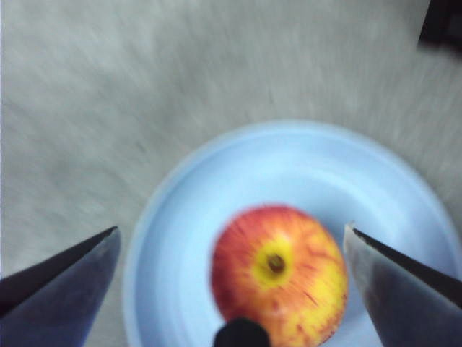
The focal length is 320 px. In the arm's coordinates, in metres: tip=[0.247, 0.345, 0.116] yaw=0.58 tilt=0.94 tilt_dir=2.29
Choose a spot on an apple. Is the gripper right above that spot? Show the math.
Apple: at (278, 277)
Going straight down, the gripper lands at: (245, 253)
Error right in the image ≈ 0.015 m
Error up in the image ≈ -0.011 m
Image right, in the arm's axes = (cos(yaw), sin(yaw)) = (cos(0.58), sin(0.58)) = (0.836, 0.548)
Image up, in the arm's axes = (-sin(yaw), cos(yaw)) = (-0.548, 0.836)
Move = error right * image right + error up * image up = 0.015 * (0.836, 0.548) + (-0.011) * (-0.548, 0.836) = (0.019, -0.001) m
Target = tip + move = (0.247, 0.345) + (0.019, -0.001) = (0.266, 0.344) m
Length of the move = sqrt(0.019^2 + (-0.001)^2) = 0.019 m
Lined up (within 0.02 m)? 0.019 < 0.02, so yes
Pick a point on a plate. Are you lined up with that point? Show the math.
Plate: at (217, 188)
Going straight down, the gripper lands at: (245, 253)
Error right in the image ≈ -0.033 m
Error up in the image ≈ 0.077 m
Image right, in the arm's axes = (cos(yaw), sin(yaw)) = (cos(0.58), sin(0.58)) = (0.836, 0.548)
Image up, in the arm's axes = (-sin(yaw), cos(yaw)) = (-0.548, 0.836)
Move = error right * image right + error up * image up = -0.033 * (0.836, 0.548) + 0.077 * (-0.548, 0.836) = (-0.070, 0.046) m
Target = tip + move = (0.247, 0.345) + (-0.070, 0.046) = (0.177, 0.391) m
Length of the move = sqrt((-0.070)^2 + 0.046^2) = 0.084 m
Lined up (within 0.02 m)? 0.084 >= 0.02, so no
